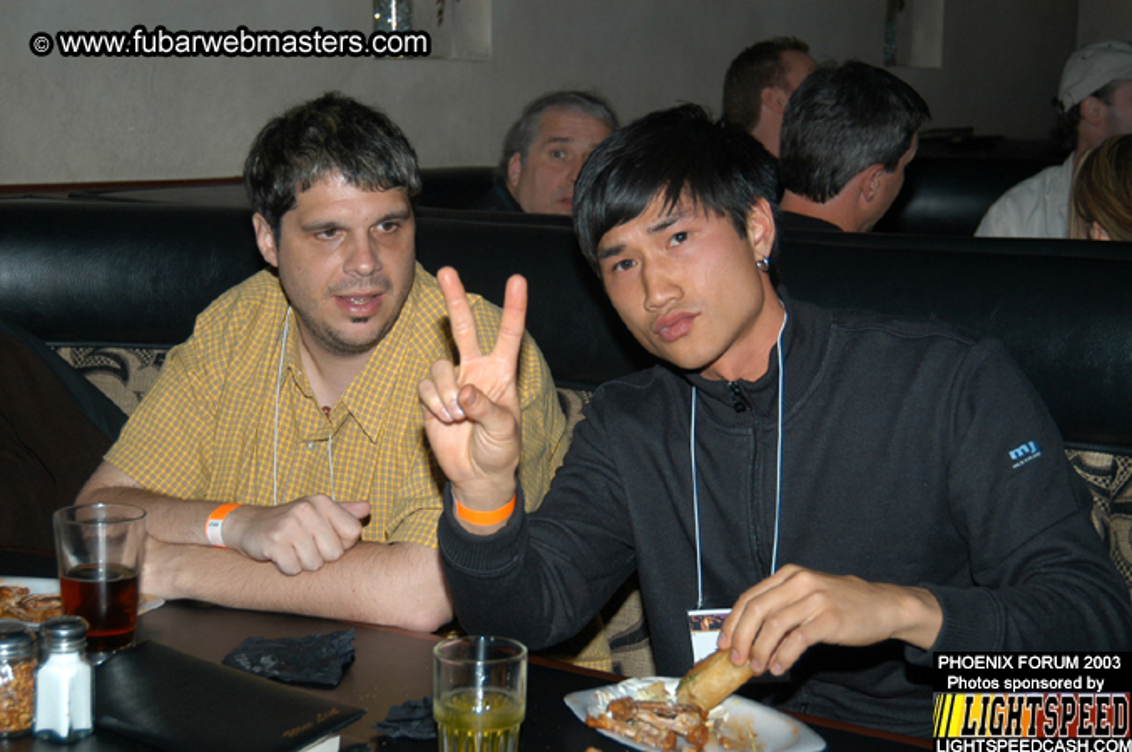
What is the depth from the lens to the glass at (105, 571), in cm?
172.0
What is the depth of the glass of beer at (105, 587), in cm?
172.0
